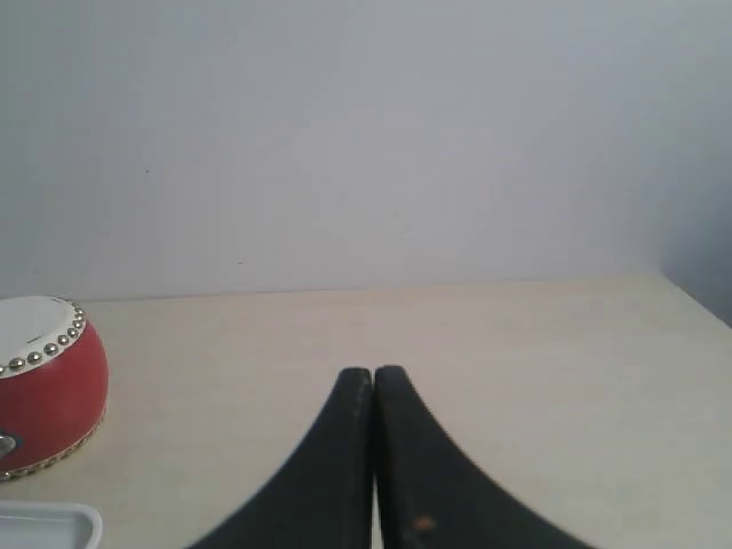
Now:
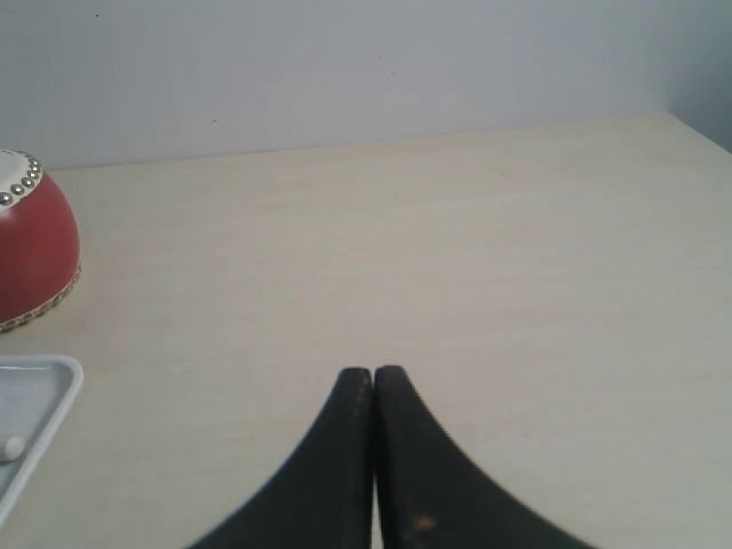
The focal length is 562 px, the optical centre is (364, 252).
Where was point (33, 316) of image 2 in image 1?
[58, 458]
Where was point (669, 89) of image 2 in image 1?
[662, 254]
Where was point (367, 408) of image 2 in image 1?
on the gripper
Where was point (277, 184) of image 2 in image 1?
[294, 327]
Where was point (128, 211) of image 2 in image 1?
[154, 348]
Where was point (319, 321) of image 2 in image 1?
hidden
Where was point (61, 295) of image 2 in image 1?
[86, 437]
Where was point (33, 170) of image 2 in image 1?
[78, 320]
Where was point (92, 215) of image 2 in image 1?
[119, 351]
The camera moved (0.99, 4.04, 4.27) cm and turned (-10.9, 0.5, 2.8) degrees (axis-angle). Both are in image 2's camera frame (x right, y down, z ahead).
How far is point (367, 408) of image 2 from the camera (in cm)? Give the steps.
Same point in image 1: it moves with the camera, so can't triangulate
Depth by eye ≈ 9.7 cm
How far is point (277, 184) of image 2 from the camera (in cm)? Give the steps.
Same point in image 1: (294, 327)
Lens distortion: small
Without the rotation = (294, 327) rotated by (10.9, -0.5, -2.8) degrees = (291, 223)
Disparity in y = 223 - 184 = 39 px
Pixels from centre = 223 - 252 = -29 px
Depth = (focal length · move down - pixels from centre · move ahead) / disparity = (562 · 4.04 - (-29) · 4.27) / 39 = (2270.48 - (-123.83)) / 39 = 2394.31 / 39 = 61.4 cm
